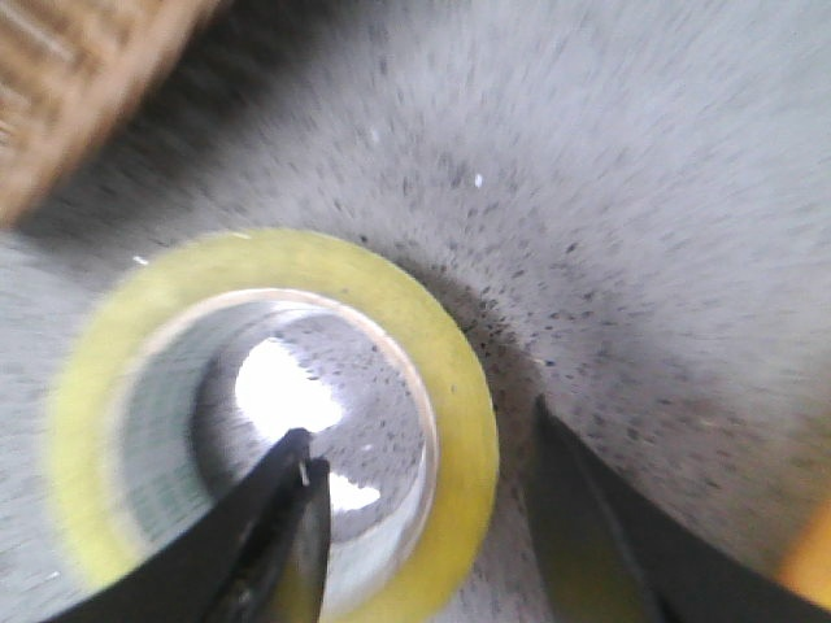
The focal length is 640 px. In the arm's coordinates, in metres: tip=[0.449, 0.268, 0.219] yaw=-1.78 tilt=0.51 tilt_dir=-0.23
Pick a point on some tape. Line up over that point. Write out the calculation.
Tape: pixel (321, 265)
Where the gripper would land: (424, 451)
Error right in the image ≈ -0.025 m
Error up in the image ≈ 0.047 m
Image right, in the arm's axes = (cos(yaw), sin(yaw)) = (cos(-1.78), sin(-1.78)) = (-0.208, -0.978)
Image up, in the arm's axes = (-sin(yaw), cos(yaw)) = (0.978, -0.208)
Move = error right · image right + error up · image up = -0.025 · (-0.208, -0.978) + 0.047 · (0.978, -0.208) = (0.051, 0.015) m
Target = tip + move = (0.449, 0.268) + (0.051, 0.015) = (0.500, 0.283) m
Length of the move = √(0.051² + 0.015²) = 0.053 m
Lined up before moving (within 0.02 m)? 0.053 ≥ 0.02, so no
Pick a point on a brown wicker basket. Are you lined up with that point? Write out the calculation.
Brown wicker basket: pixel (79, 59)
Where the gripper would land: (424, 451)
Error right in the image ≈ -0.076 m
Error up in the image ≈ 0.090 m
Image right, in the arm's axes = (cos(yaw), sin(yaw)) = (cos(-1.78), sin(-1.78)) = (-0.208, -0.978)
Image up, in the arm's axes = (-sin(yaw), cos(yaw)) = (0.978, -0.208)
Move = error right · image right + error up · image up = -0.076 · (-0.208, -0.978) + 0.090 · (0.978, -0.208) = (0.104, 0.056) m
Target = tip + move = (0.449, 0.268) + (0.104, 0.056) = (0.553, 0.324) m
Length of the move = √(0.104² + 0.056²) = 0.118 m
Lined up (within 0.02 m)? 0.118 ≥ 0.02, so no
